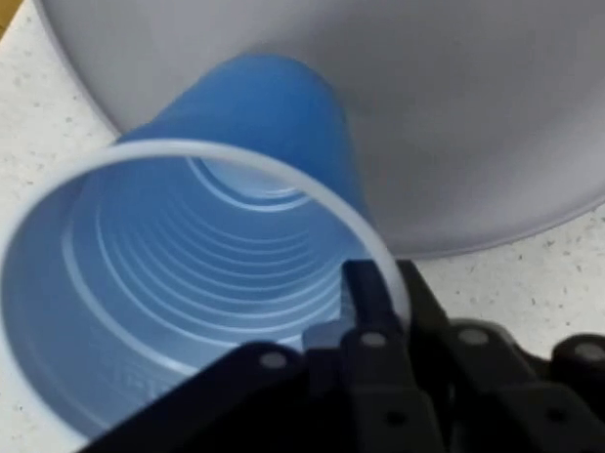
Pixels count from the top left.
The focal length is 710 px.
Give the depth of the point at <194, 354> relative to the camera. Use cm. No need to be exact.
20 cm

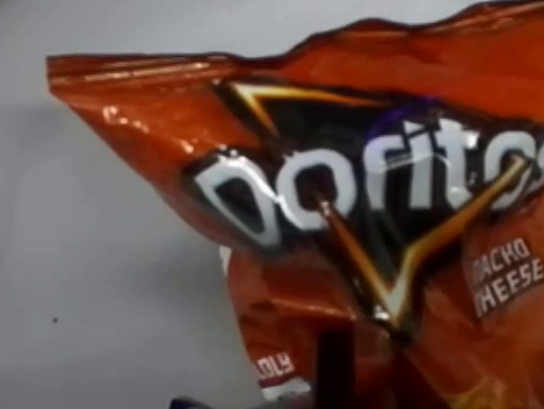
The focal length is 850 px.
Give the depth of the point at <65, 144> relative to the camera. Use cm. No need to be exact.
24 cm

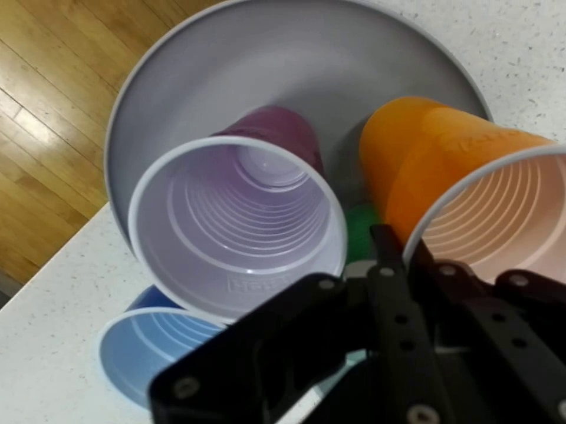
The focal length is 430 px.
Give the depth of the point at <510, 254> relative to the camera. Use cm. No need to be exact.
19 cm

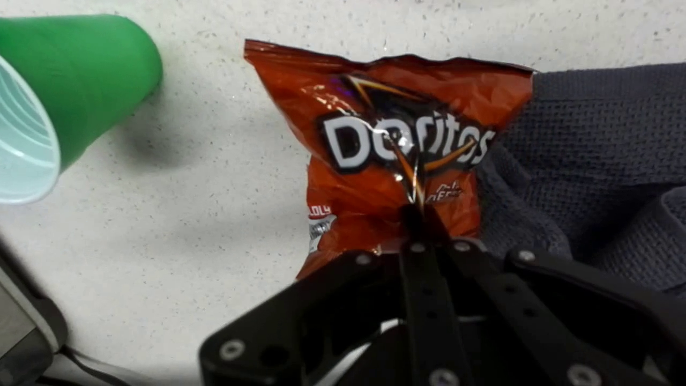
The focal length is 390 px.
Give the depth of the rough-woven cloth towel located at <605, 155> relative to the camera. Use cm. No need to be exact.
24 cm

